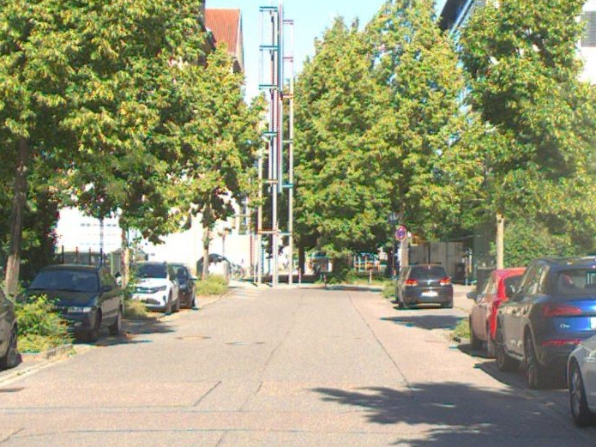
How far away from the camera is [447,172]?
6037 centimetres

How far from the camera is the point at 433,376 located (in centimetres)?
2022

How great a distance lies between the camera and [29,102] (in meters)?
21.1

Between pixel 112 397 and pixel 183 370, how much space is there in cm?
410

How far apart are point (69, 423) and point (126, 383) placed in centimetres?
485

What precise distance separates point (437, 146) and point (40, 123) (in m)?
39.8

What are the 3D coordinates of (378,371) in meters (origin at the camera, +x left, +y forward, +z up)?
(-1.22, 20.93, -2.14)

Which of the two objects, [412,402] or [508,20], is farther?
[508,20]

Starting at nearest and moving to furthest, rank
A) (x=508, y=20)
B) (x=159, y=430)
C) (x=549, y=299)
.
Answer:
(x=159, y=430)
(x=549, y=299)
(x=508, y=20)

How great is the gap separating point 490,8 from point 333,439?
749 inches

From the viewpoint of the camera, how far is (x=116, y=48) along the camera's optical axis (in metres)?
21.5

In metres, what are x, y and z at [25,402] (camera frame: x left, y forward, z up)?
(3.20, 16.41, -2.01)

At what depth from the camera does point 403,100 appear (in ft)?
201

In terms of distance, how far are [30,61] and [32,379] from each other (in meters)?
4.46

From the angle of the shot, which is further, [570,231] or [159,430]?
[570,231]

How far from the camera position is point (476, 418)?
48.0 ft

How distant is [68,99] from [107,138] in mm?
861

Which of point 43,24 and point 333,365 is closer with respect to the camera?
point 333,365

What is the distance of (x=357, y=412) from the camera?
15.1m

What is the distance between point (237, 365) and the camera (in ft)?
71.6

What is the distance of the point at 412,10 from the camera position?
63673mm

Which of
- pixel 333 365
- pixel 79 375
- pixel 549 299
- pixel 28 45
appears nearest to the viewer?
pixel 549 299

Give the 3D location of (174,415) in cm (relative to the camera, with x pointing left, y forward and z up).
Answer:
(130, 1463, -193)
